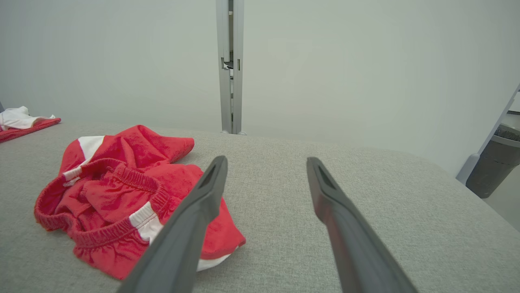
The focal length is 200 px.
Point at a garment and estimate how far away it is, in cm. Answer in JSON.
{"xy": [111, 200], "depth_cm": 20.9}
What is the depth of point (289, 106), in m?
0.73
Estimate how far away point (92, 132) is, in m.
0.44
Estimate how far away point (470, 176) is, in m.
0.81
